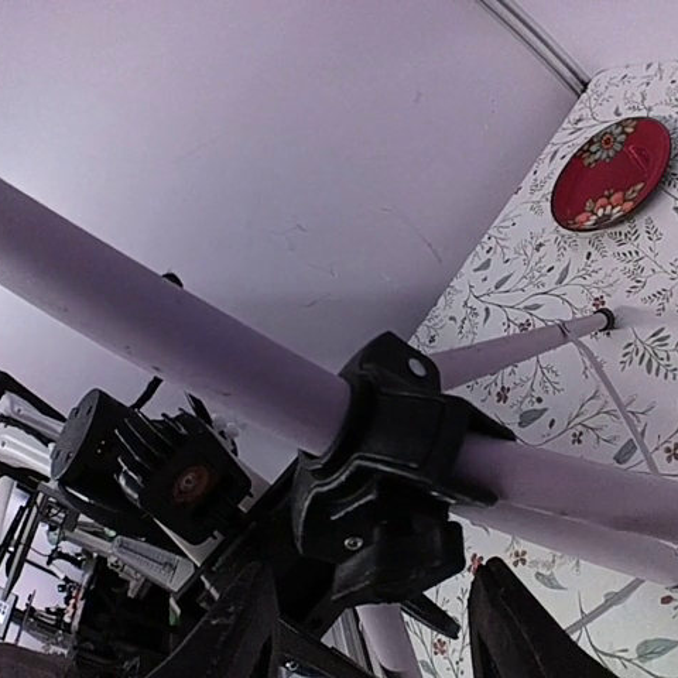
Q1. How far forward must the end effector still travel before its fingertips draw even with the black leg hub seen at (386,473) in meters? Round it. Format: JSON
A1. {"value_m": 0.01}

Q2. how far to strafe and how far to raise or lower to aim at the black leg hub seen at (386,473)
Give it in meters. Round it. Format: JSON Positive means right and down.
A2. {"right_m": 0.00, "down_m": -0.02}

